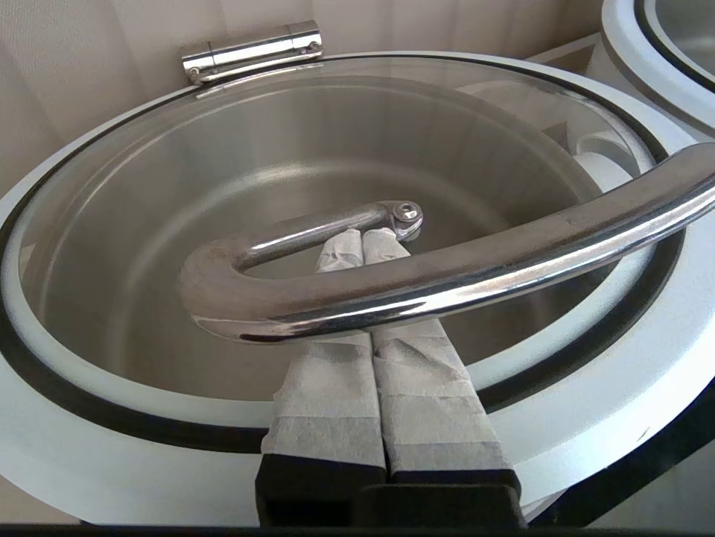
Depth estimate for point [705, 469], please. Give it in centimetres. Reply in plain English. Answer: 30.5 centimeters, roughly.
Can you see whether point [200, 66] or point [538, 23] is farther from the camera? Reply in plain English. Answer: Point [538, 23] is more distant.
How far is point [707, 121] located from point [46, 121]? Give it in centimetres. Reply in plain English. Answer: I'd say 46.5 centimeters.
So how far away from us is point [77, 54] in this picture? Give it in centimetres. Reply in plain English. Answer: The depth is 34.7 centimeters.
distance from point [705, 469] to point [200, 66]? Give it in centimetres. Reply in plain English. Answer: It comes to 44.0 centimeters.
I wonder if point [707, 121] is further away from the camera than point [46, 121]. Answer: No.
